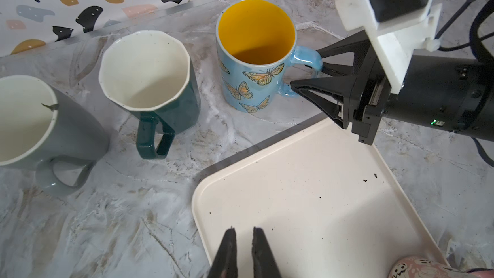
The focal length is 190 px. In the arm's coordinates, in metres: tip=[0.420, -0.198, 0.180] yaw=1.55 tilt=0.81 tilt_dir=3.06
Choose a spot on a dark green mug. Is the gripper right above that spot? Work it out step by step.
Dark green mug: pixel (154, 79)
Going straight down, the gripper lands at: (236, 219)
Offset right in the picture ≈ -0.105 m
Offset up in the picture ≈ 0.154 m
Picture right, in the arm's axes = (cos(yaw), sin(yaw)) = (cos(1.55), sin(1.55)) = (0.021, 1.000)
Picture up, in the arm's axes = (-sin(yaw), cos(yaw)) = (-1.000, 0.021)
Move = offset right × picture right + offset up × picture up = -0.105 × (0.021, 1.000) + 0.154 × (-1.000, 0.021) = (-0.156, -0.102) m
Target = tip + move = (0.420, -0.198) + (-0.156, -0.102) = (0.264, -0.300) m
Distance to move = √((-0.156)² + (-0.102)²) = 0.186 m
Lined up (within 0.02 m)? 0.186 ≥ 0.02, so no
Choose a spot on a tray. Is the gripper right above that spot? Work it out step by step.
Tray: pixel (316, 189)
Going straight down, the gripper lands at: (236, 219)
Offset right in the picture ≈ 0.112 m
Offset up in the picture ≈ 0.034 m
Picture right, in the arm's axes = (cos(yaw), sin(yaw)) = (cos(1.55), sin(1.55)) = (0.021, 1.000)
Picture up, in the arm's axes = (-sin(yaw), cos(yaw)) = (-1.000, 0.021)
Move = offset right × picture right + offset up × picture up = 0.112 × (0.021, 1.000) + 0.034 × (-1.000, 0.021) = (-0.032, 0.113) m
Target = tip + move = (0.420, -0.198) + (-0.032, 0.113) = (0.388, -0.085) m
Distance to move = √((-0.032)² + 0.113²) = 0.117 m
Lined up (within 0.02 m)? 0.117 ≥ 0.02, so no
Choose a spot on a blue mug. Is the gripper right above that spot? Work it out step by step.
Blue mug: pixel (251, 71)
Going straight down, the gripper lands at: (236, 219)
Offset right in the picture ≈ 0.011 m
Offset up in the picture ≈ 0.135 m
Picture right, in the arm's axes = (cos(yaw), sin(yaw)) = (cos(1.55), sin(1.55)) = (0.021, 1.000)
Picture up, in the arm's axes = (-sin(yaw), cos(yaw)) = (-1.000, 0.021)
Move = offset right × picture right + offset up × picture up = 0.011 × (0.021, 1.000) + 0.135 × (-1.000, 0.021) = (-0.135, 0.014) m
Target = tip + move = (0.420, -0.198) + (-0.135, 0.014) = (0.285, -0.184) m
Distance to move = √((-0.135)² + 0.014²) = 0.136 m
Lined up (within 0.02 m)? 0.136 ≥ 0.02, so no
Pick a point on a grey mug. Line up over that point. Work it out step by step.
Grey mug: pixel (21, 121)
Going straight down, the gripper lands at: (236, 219)
Offset right in the picture ≈ -0.226 m
Offset up in the picture ≈ 0.095 m
Picture right, in the arm's axes = (cos(yaw), sin(yaw)) = (cos(1.55), sin(1.55)) = (0.021, 1.000)
Picture up, in the arm's axes = (-sin(yaw), cos(yaw)) = (-1.000, 0.021)
Move = offset right × picture right + offset up × picture up = -0.226 × (0.021, 1.000) + 0.095 × (-1.000, 0.021) = (-0.100, -0.224) m
Target = tip + move = (0.420, -0.198) + (-0.100, -0.224) = (0.320, -0.422) m
Distance to move = √((-0.100)² + (-0.224)²) = 0.245 m
Lined up to begin with (within 0.02 m)? 0.245 ≥ 0.02, so no
